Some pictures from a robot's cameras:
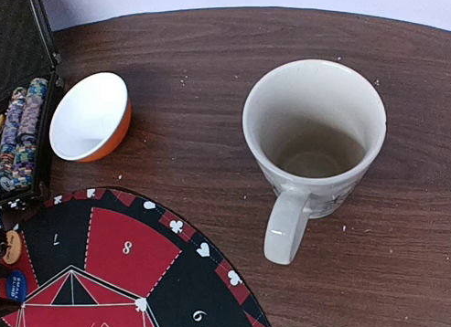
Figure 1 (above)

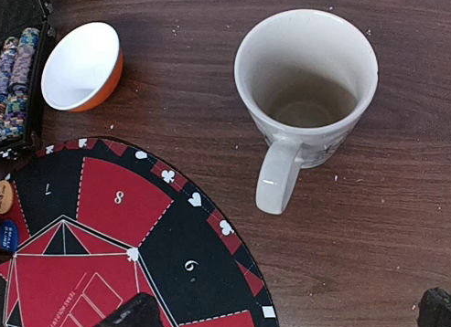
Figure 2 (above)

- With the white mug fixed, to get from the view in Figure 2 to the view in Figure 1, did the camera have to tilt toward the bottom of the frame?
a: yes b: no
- b: no
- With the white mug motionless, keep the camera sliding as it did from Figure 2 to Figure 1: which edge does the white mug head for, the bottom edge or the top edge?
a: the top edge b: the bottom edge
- b: the bottom edge
